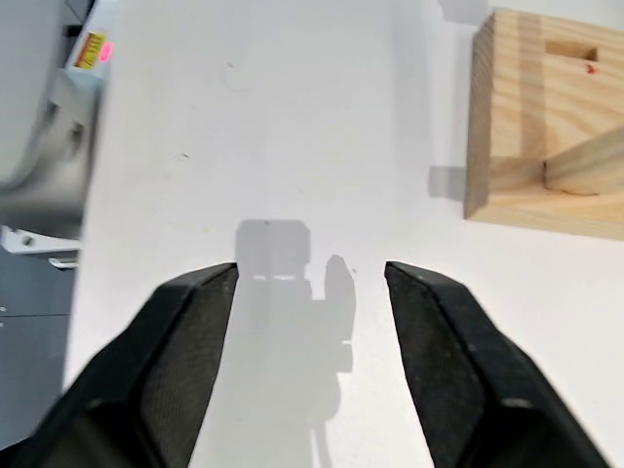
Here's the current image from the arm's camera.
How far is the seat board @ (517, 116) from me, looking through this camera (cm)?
That's 17.0 cm.
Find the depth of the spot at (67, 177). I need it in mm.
Approximately 172 mm.
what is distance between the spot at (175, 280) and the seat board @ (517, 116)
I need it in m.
roughly 0.198 m
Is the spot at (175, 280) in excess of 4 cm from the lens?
Yes.
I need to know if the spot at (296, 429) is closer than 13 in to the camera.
Yes.
